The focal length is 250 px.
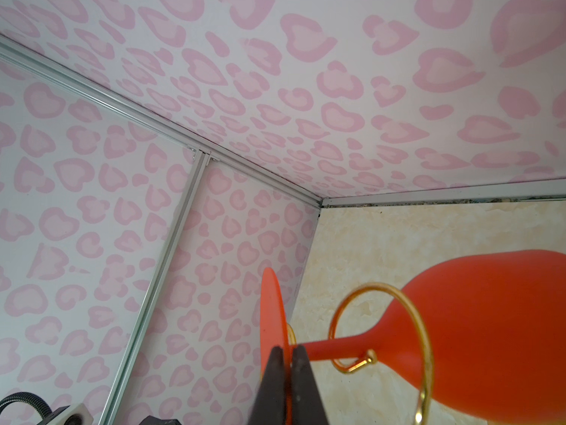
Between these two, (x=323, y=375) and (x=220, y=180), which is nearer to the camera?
(x=323, y=375)

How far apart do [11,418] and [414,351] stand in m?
0.87

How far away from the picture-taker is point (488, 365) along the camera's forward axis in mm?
106

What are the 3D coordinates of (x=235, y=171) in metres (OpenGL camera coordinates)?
(-0.143, 0.113, -0.764)

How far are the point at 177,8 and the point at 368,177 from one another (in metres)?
0.44

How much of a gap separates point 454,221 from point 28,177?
0.87 m

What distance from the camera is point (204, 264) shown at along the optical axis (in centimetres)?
73.2

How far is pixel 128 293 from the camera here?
650mm

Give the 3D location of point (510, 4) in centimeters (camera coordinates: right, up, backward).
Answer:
(17.5, 15.0, -19.5)

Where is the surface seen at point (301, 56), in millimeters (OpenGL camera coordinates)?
(24, 182, -319)

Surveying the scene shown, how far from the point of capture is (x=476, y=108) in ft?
0.96

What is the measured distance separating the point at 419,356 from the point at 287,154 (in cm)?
53.2

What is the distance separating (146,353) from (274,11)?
76.5cm

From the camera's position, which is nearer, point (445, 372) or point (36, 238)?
point (445, 372)

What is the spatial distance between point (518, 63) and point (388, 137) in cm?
18.2

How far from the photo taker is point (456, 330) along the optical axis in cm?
11.3

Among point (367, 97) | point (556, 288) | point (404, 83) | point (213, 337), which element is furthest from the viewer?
point (213, 337)

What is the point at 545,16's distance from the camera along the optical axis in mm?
194

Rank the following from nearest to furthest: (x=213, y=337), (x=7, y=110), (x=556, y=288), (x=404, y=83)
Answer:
1. (x=556, y=288)
2. (x=404, y=83)
3. (x=7, y=110)
4. (x=213, y=337)

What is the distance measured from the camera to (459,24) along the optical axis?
0.725ft

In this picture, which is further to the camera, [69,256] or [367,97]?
[69,256]

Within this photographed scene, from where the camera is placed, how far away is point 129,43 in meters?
0.42

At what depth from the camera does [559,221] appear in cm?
32.1
